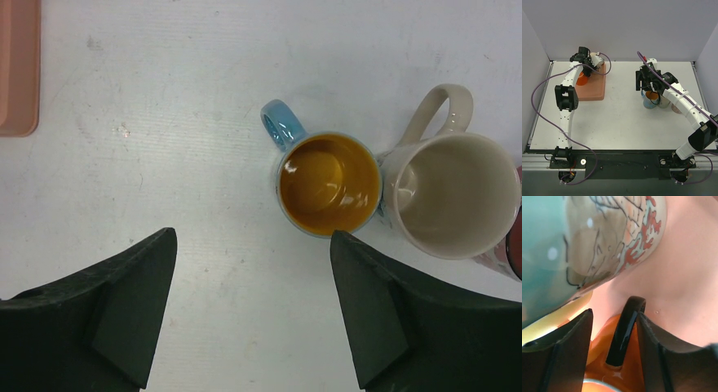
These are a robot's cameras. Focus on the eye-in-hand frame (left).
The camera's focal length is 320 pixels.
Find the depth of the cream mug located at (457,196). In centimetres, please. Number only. 28.6
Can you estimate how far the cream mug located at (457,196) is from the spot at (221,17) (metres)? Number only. 0.299
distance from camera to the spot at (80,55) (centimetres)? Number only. 35.1
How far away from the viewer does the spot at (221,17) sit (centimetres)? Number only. 34.8
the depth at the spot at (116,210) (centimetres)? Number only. 36.7
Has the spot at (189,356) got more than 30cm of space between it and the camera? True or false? true
